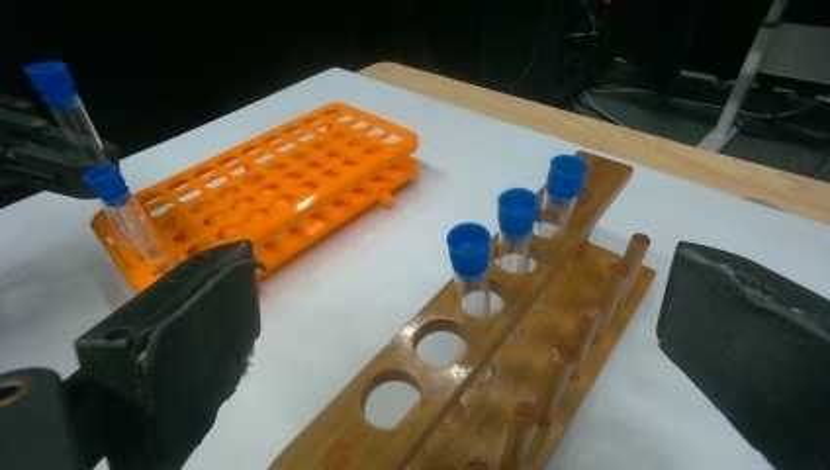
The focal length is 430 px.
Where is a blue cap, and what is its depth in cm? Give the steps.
Pixel: (468, 237)
Opposite edges: (468, 224), (468, 277)
Size in pixels = 277 - 224 = 53 px
True size ≈ 2.0 cm
Distance = focal length * true size / size in pixels = 430 * 2.0 / 53 = 16.2 cm
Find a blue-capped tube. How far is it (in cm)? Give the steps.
Pixel: (49, 77)
Opposite edges: (41, 62), (99, 162)
Size in pixels = sqrt((99 - 41)^2 + (162 - 62)^2) = 116 px
True size ≈ 5.5 cm
Distance = focal length * true size / size in pixels = 430 * 5.5 / 116 = 20.4 cm
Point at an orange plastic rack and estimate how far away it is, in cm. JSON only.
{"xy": [280, 188], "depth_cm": 32.9}
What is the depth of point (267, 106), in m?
0.557
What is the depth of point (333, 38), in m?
1.413
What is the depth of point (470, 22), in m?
1.477
